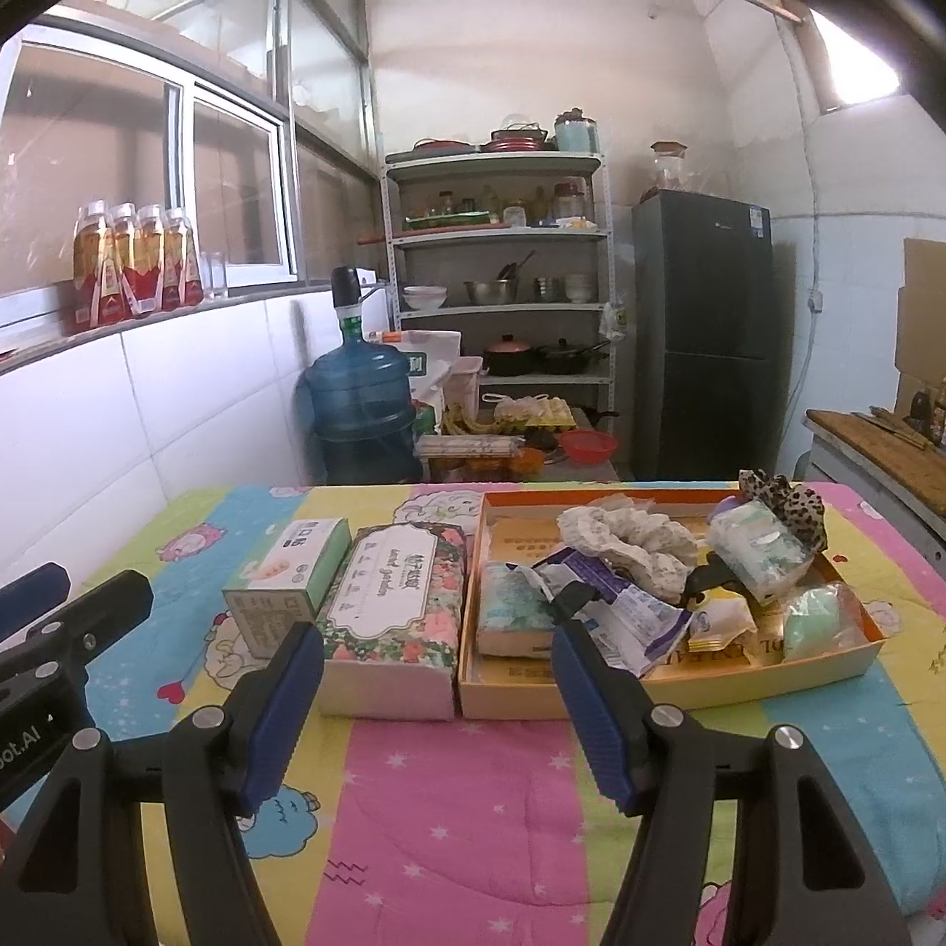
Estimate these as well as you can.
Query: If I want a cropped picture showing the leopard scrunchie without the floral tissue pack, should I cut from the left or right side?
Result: left
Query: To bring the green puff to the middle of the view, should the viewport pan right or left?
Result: right
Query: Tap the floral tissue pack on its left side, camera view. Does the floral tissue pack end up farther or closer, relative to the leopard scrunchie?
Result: closer
